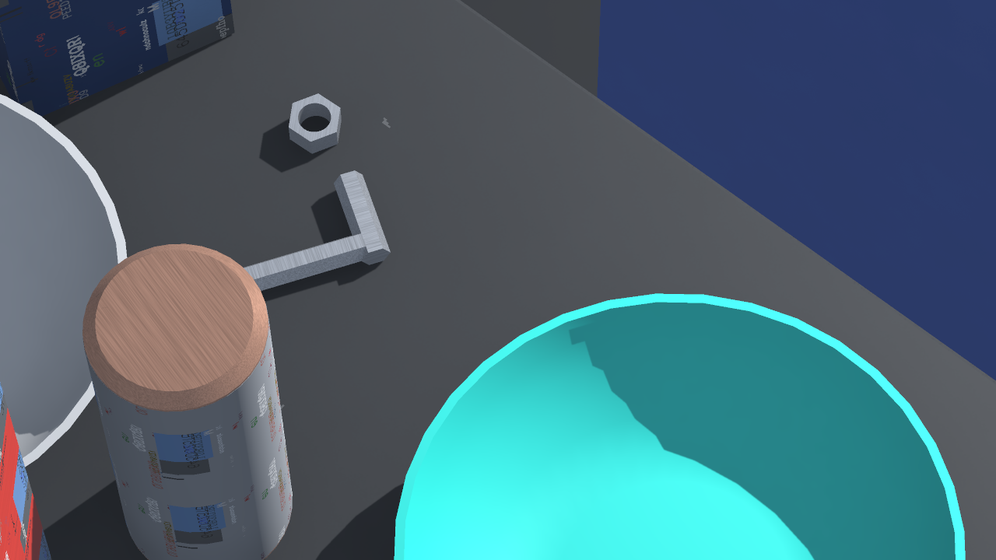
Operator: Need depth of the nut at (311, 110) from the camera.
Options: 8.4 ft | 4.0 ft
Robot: 4.0 ft
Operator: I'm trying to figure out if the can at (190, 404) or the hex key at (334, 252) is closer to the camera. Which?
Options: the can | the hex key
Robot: the can
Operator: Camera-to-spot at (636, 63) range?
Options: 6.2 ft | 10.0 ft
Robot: 6.2 ft
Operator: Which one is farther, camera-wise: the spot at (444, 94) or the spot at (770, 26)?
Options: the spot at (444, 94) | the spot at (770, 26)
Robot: the spot at (770, 26)
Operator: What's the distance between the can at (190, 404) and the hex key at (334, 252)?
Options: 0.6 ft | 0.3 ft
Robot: 0.6 ft
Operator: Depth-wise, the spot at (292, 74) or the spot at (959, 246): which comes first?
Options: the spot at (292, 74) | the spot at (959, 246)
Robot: the spot at (292, 74)
